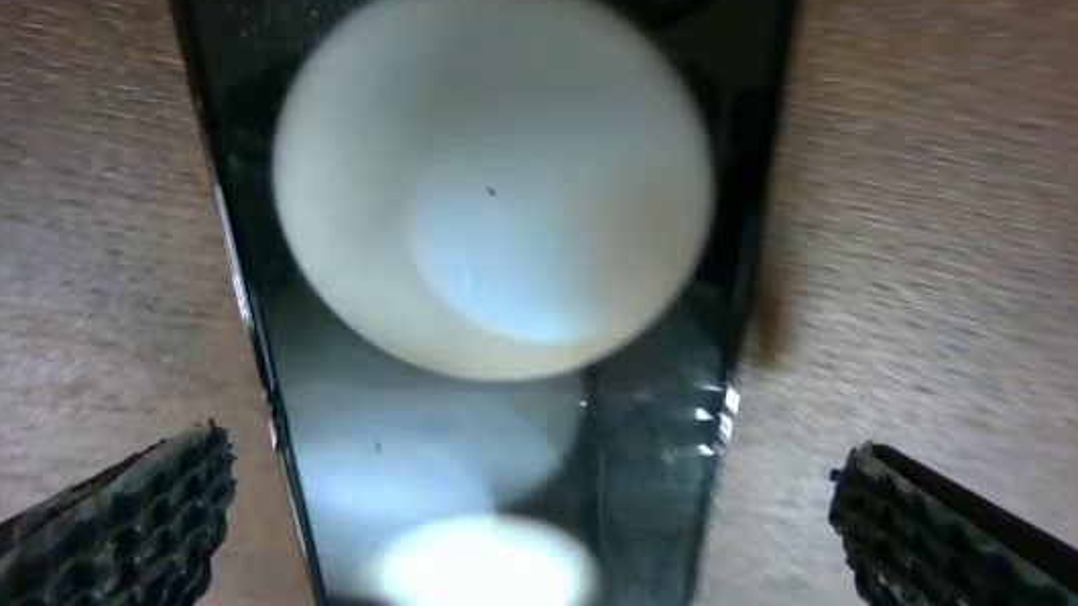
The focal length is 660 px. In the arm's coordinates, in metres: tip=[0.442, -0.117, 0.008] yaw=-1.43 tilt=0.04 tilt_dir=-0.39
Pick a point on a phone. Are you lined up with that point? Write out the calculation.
Phone: at (576, 454)
Going straight down, the gripper lands at: (541, 432)
Error right in the picture ≈ 0.006 m
Error up in the picture ≈ -0.005 m
Picture right, in the arm's axes = (cos(yaw), sin(yaw)) = (cos(-1.43), sin(-1.43)) = (0.140, -0.990)
Picture up, in the arm's axes = (-sin(yaw), cos(yaw)) = (0.990, 0.140)
Move = error right × picture right + error up × picture up = 0.006 × (0.140, -0.990) + (-0.005) × (0.990, 0.140) = (-0.004, -0.007) m
New position = tip + move = (0.442, -0.117) + (-0.004, -0.007) = (0.438, -0.124) m
Distance to move = √((-0.004)² + (-0.007)²) = 0.008 m
Lined up (within 0.02 m)? 0.008 < 0.02, so yes
